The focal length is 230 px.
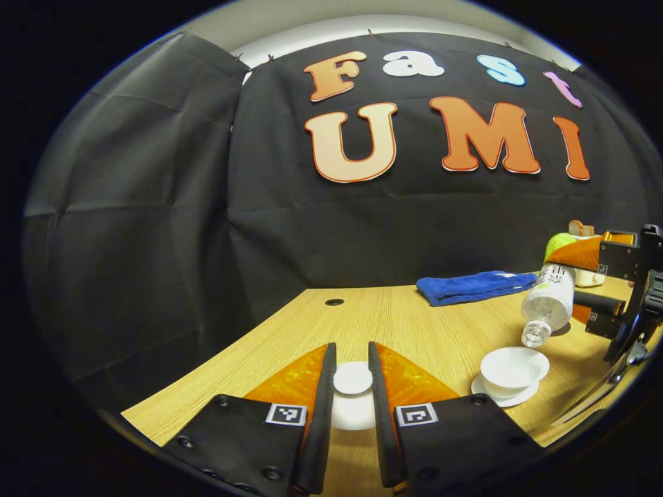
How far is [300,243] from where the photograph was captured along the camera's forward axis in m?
0.761

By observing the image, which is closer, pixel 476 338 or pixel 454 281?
pixel 476 338

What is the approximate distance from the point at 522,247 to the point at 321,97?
3.136ft

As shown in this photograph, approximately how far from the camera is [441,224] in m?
0.630

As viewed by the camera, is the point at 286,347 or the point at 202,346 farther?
the point at 202,346

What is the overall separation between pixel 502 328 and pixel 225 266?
2.641 ft

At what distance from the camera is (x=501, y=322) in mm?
340

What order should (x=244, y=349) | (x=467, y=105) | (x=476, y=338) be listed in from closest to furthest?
(x=476, y=338)
(x=244, y=349)
(x=467, y=105)

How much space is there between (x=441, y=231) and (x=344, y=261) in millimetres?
341

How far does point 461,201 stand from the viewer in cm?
59.0

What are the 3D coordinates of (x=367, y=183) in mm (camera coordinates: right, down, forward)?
(110, -234, 670)

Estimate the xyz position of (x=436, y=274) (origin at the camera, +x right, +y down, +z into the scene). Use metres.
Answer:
(0.347, 0.098, 0.672)

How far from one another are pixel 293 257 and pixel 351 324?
386 mm

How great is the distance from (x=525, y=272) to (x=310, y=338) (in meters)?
0.760

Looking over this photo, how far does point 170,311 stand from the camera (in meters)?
0.443

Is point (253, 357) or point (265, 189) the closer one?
point (253, 357)

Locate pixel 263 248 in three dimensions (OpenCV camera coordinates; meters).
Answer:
(-0.246, -0.002, 0.770)

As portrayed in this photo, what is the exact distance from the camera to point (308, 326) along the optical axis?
0.489 metres

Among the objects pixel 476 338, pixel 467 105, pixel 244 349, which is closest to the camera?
pixel 476 338

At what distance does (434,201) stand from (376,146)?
275mm

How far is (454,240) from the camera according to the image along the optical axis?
0.627m

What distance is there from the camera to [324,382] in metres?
0.089

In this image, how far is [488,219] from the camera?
0.572 metres
